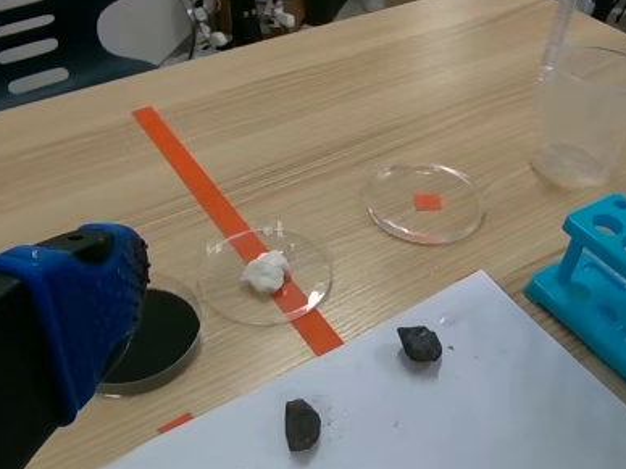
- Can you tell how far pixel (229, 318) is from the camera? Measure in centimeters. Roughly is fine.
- Roughly 41 cm.
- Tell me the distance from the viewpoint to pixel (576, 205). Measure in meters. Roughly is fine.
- Roughly 0.50 m.
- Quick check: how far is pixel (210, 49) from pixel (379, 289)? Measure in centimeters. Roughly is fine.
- Roughly 170 cm.
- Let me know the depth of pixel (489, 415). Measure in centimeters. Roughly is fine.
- Roughly 36 cm.
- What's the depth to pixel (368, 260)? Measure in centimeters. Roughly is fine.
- Roughly 45 cm.
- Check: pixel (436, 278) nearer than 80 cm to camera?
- Yes.
